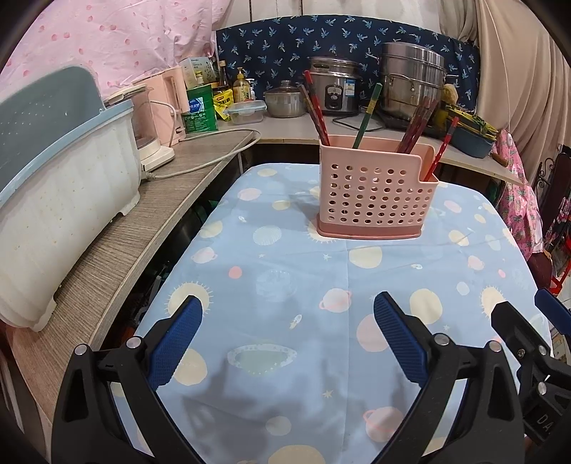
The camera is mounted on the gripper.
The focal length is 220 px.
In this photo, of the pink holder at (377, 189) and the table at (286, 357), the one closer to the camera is the table.
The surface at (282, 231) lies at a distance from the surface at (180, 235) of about 31.3 centimeters.
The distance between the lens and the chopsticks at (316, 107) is 26.7 centimeters.
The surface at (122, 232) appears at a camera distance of 28.0 centimeters.
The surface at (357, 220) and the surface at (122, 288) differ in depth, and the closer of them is the surface at (122, 288).
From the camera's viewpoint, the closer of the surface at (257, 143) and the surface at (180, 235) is the surface at (180, 235).
